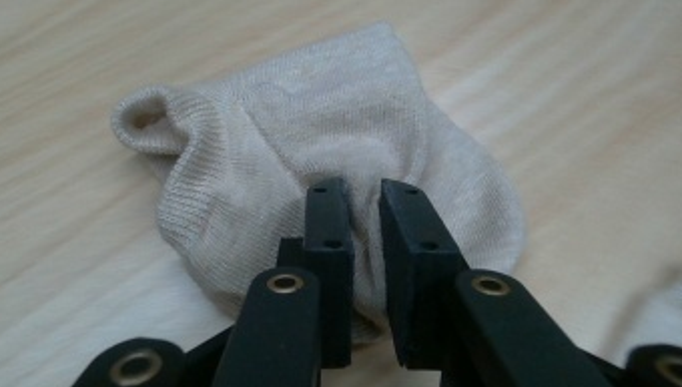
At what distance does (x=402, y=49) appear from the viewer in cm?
12.7

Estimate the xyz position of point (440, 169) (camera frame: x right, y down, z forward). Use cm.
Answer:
(2.4, -0.6, 10.8)

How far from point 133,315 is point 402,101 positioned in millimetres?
84

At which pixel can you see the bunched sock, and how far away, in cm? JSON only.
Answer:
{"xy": [335, 141], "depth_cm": 10.6}

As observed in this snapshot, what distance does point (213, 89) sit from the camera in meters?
0.110

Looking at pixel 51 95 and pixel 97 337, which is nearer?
pixel 97 337

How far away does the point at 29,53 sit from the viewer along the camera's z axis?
0.465 ft

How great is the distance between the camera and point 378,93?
4.29 inches

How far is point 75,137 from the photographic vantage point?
0.126 m

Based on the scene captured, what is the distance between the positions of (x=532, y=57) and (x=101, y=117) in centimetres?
14.3

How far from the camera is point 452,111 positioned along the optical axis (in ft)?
0.454

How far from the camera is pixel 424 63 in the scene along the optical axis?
0.148 metres

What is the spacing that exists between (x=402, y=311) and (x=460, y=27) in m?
0.118

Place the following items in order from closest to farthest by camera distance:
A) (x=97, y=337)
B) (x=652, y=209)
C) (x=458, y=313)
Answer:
(x=458, y=313) < (x=97, y=337) < (x=652, y=209)

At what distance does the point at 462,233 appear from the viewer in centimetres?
10.1

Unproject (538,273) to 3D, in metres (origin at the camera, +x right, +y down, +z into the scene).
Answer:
(0.050, 0.020, 0.113)

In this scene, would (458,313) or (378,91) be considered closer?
(458,313)

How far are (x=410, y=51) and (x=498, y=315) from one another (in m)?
0.110
